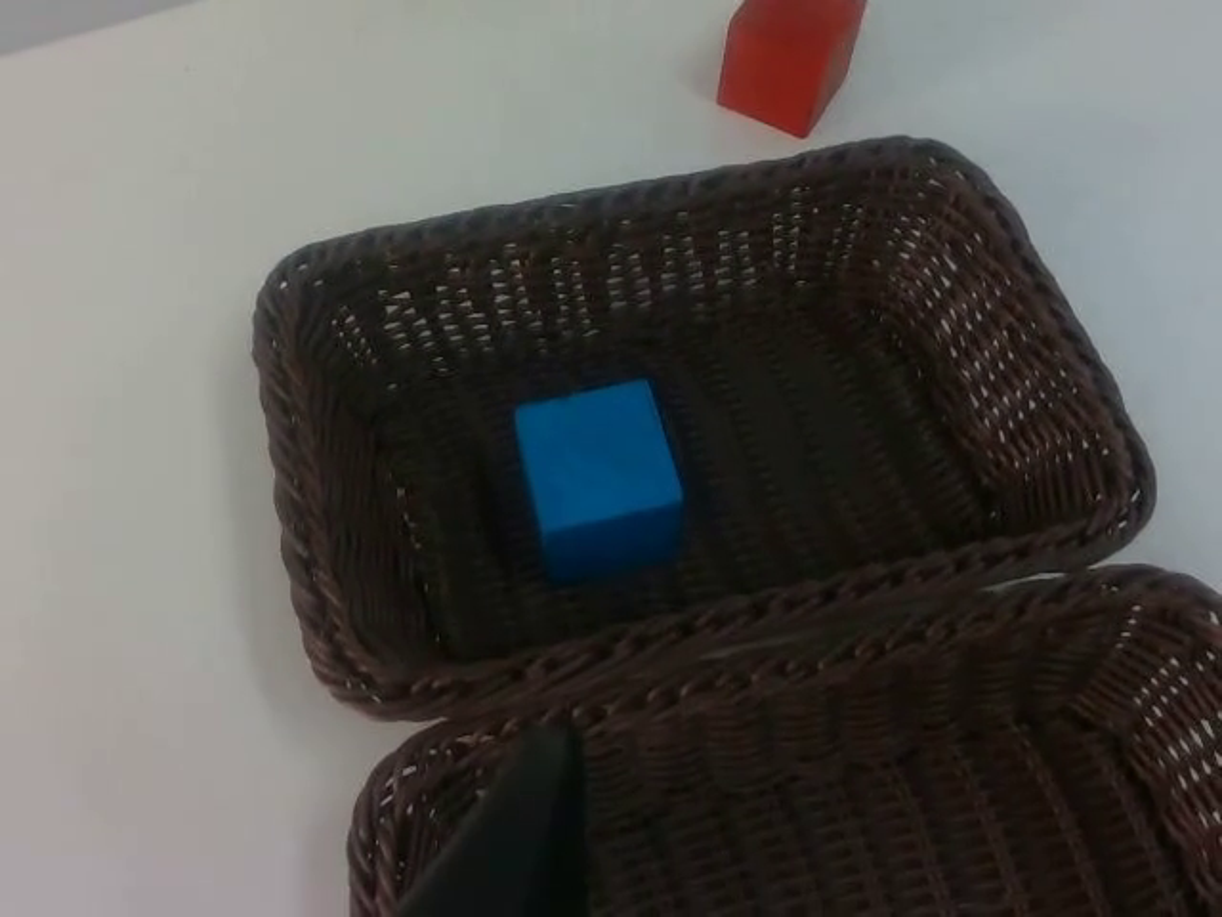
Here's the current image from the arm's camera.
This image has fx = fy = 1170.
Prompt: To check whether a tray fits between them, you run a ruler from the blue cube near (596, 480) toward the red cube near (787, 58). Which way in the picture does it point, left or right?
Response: right

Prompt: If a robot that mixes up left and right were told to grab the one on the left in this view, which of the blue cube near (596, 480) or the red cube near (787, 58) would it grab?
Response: the red cube

